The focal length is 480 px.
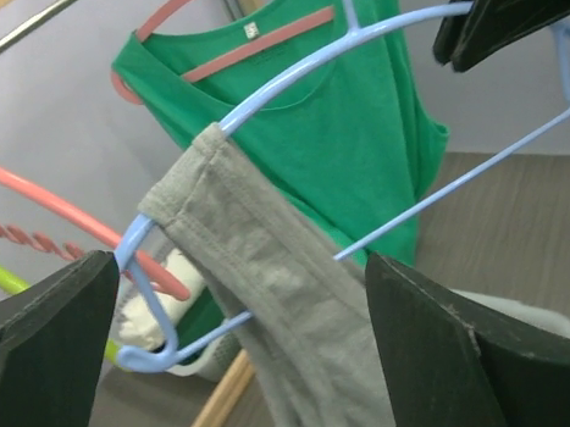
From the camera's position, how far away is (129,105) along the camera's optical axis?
825mm

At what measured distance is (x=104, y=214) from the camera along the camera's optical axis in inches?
31.73

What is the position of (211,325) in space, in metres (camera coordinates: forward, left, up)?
(0.718, 0.111, -0.168)

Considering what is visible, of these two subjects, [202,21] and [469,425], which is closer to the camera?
[469,425]

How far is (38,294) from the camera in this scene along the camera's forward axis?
10.2 cm

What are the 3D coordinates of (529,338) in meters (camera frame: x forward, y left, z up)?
(0.084, -0.041, -0.021)

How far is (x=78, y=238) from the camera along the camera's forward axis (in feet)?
2.54

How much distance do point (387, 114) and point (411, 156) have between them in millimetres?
88

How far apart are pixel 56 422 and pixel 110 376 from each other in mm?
815

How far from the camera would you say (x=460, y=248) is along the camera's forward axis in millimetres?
760

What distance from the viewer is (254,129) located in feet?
2.22

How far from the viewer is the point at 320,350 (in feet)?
0.89

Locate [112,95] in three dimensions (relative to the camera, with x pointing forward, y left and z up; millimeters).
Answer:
(794, 294, 201)

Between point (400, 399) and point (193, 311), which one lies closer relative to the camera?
point (400, 399)

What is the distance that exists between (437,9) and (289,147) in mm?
425

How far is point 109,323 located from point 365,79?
20.23 inches

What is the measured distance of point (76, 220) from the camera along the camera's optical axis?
0.33m

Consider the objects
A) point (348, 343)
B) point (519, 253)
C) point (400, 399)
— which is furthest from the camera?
point (519, 253)

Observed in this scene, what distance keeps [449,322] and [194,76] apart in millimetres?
621

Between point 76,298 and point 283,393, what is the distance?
7.90 inches

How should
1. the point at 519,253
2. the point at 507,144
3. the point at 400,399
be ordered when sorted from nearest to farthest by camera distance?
the point at 400,399
the point at 519,253
the point at 507,144

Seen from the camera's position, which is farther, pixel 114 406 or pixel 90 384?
pixel 114 406

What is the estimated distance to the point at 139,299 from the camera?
780 millimetres
